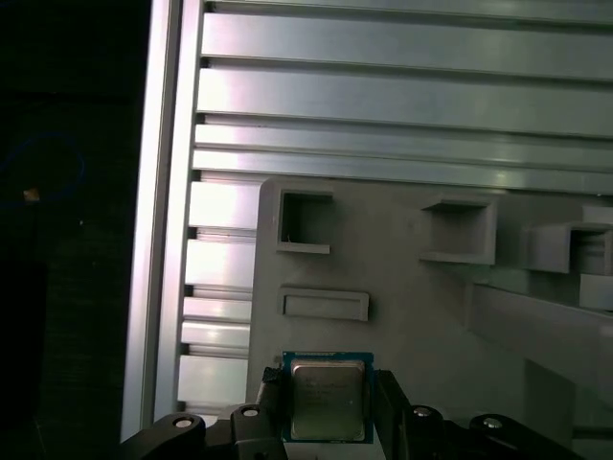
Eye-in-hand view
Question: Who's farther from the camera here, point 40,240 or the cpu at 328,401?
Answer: point 40,240

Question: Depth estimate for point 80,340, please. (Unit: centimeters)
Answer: 112.2 cm

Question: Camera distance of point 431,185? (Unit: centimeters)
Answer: 26.1 cm

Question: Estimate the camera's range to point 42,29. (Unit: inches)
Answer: 45.1 in

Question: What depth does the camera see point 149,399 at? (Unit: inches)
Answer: 10.2 in

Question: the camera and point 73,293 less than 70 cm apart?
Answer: nope

